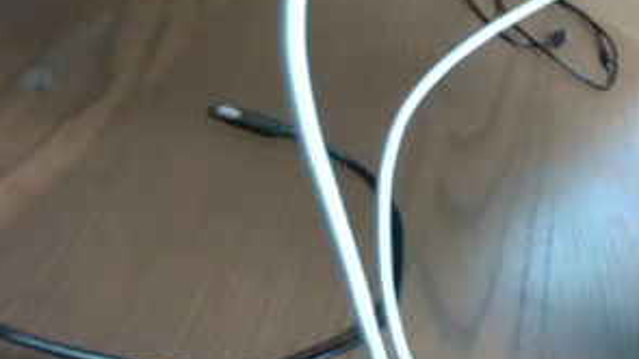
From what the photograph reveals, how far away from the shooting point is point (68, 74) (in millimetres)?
404

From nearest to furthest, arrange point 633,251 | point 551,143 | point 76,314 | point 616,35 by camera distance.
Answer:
point 76,314, point 633,251, point 551,143, point 616,35

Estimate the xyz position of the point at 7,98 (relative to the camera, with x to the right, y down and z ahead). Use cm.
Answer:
(-14.9, -4.0, 37.7)

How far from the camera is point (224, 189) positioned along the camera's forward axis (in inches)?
15.37

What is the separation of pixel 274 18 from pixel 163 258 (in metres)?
0.236

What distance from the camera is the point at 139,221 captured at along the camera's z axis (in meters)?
0.356

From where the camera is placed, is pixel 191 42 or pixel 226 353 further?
pixel 191 42

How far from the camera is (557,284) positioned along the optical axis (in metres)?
0.447

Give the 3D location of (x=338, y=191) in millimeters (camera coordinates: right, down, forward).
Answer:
(13, 7, 422)

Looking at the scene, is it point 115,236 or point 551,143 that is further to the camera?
point 551,143

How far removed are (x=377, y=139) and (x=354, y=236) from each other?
95mm

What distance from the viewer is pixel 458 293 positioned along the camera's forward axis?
1.326 ft

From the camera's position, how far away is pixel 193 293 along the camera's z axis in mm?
340

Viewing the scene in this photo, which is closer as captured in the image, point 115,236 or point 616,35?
point 115,236

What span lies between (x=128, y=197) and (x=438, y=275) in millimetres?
173

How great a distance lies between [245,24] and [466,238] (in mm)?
212

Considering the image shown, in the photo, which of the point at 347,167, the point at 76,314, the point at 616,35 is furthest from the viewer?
the point at 616,35

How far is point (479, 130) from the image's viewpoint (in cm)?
53.4

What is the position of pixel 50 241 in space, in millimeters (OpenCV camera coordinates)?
(-113, 26, 331)

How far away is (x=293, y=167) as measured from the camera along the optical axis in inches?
16.63

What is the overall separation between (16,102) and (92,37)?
0.235 ft

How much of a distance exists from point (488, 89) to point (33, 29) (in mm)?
337

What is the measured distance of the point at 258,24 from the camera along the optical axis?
1.664 feet
